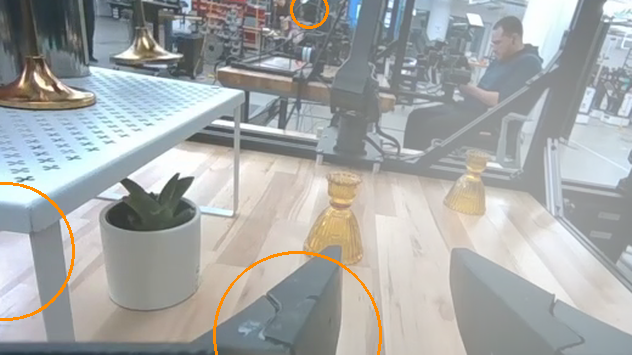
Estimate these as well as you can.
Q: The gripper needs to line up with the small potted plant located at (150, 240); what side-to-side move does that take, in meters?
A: 0.180 m to the left
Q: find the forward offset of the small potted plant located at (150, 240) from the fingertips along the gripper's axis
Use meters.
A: 0.183 m
